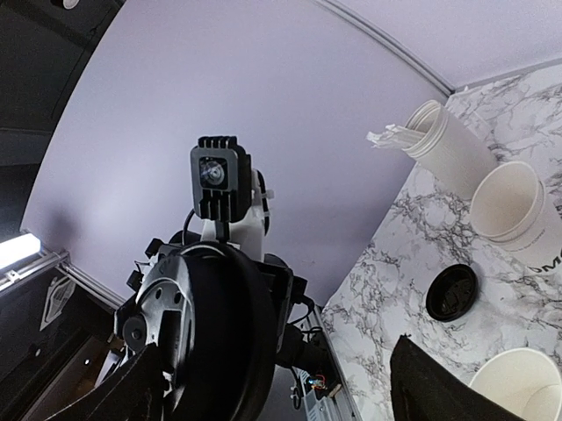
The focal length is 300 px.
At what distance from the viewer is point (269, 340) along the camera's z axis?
9.2 centimetres

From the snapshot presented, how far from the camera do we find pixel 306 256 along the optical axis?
792mm

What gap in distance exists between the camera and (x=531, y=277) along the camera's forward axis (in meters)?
0.27

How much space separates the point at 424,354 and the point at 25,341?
16.702 feet

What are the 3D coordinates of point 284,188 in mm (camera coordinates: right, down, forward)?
(28, -50, 766)

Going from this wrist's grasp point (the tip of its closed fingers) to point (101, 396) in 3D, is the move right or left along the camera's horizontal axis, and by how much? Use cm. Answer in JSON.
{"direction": "left", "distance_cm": 4.5}

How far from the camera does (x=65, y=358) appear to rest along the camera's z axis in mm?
4007

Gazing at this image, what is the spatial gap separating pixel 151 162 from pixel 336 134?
19.11 inches

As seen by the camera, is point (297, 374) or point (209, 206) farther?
point (297, 374)

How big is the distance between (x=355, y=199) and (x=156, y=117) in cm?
56.2

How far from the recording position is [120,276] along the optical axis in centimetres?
77.2

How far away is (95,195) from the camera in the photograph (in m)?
0.74

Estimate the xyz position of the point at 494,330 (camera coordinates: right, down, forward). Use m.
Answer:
(0.271, 0.150, 0.282)

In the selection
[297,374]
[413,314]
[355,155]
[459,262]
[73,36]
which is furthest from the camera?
[73,36]

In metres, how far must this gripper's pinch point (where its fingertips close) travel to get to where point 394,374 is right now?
0.04

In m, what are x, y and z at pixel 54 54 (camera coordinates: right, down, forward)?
(-2.011, -1.403, 2.018)

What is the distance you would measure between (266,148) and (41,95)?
267.1cm

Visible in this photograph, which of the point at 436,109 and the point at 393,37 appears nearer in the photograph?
the point at 436,109

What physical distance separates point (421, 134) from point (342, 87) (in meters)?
0.39

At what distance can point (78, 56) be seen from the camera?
2.33 m

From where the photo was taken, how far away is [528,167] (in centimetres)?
21.8

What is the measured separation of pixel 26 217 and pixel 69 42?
2431 millimetres

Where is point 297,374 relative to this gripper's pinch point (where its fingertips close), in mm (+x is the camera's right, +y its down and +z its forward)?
(57, 359, 578)

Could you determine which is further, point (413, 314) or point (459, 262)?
point (413, 314)

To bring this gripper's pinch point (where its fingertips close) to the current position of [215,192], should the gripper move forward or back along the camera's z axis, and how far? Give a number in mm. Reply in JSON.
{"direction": "forward", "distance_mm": 97}

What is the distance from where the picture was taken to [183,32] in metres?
0.69

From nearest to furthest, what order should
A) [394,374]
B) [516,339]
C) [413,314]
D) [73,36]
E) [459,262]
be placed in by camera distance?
[394,374], [516,339], [459,262], [413,314], [73,36]
